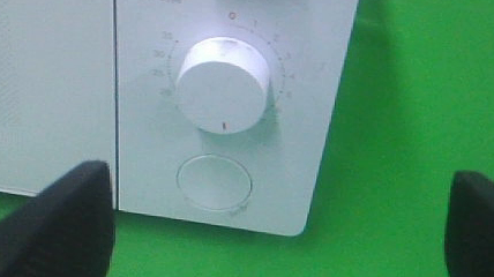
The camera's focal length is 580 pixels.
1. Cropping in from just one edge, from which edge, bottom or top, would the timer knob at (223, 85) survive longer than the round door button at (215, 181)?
Bottom.
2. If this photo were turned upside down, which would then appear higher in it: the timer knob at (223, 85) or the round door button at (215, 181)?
The round door button.
